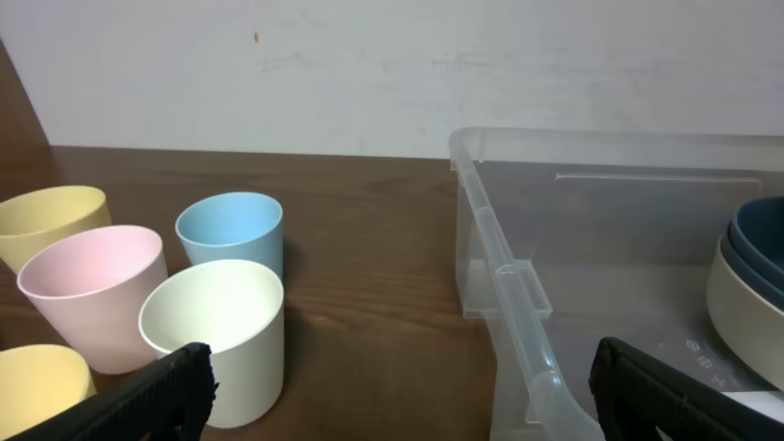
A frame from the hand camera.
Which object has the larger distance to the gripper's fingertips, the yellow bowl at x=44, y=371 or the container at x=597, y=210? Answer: the container
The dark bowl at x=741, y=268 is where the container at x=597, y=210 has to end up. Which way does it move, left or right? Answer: right
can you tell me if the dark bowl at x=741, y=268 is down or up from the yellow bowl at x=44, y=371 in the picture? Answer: up
